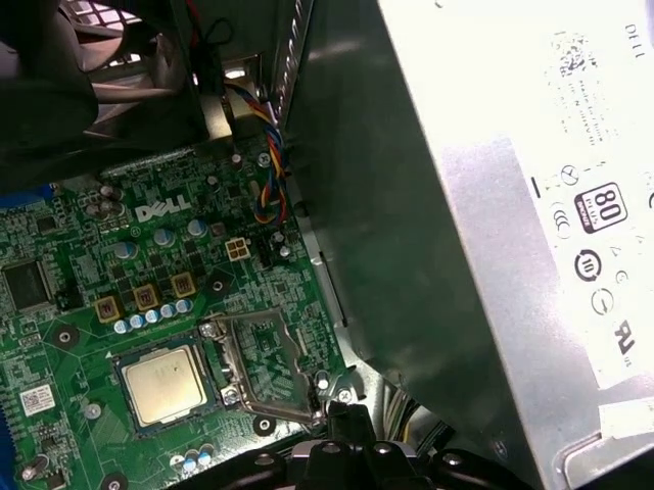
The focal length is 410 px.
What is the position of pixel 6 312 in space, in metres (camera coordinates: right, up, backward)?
(-0.152, -0.030, -0.189)

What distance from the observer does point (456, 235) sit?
0.081m

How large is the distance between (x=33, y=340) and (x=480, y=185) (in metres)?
0.211

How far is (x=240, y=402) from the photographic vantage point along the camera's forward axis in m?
0.204

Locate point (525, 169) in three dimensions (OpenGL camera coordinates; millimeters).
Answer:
(41, 17, -83)

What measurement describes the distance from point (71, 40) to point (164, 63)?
0.105ft

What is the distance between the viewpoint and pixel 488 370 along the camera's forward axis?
0.281 ft

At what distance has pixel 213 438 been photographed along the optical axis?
20.2 centimetres

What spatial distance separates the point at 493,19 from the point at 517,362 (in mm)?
71

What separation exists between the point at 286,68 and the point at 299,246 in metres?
0.089

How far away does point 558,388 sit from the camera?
0.266ft

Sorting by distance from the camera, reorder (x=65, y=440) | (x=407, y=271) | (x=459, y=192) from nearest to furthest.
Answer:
1. (x=459, y=192)
2. (x=407, y=271)
3. (x=65, y=440)

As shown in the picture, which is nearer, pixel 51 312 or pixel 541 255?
pixel 541 255

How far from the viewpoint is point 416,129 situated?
0.271 ft

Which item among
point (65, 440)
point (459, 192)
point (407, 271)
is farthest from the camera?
point (65, 440)

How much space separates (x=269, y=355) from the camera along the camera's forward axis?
21.0cm

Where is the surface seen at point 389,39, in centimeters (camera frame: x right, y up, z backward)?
(1.3, 4.3, -8.1)

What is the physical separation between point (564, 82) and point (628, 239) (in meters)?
0.037

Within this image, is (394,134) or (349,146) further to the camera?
(349,146)

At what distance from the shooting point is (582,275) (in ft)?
0.275

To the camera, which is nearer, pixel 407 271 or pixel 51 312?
pixel 407 271

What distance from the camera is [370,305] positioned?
6.41 inches

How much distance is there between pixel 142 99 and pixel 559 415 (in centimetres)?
14.6
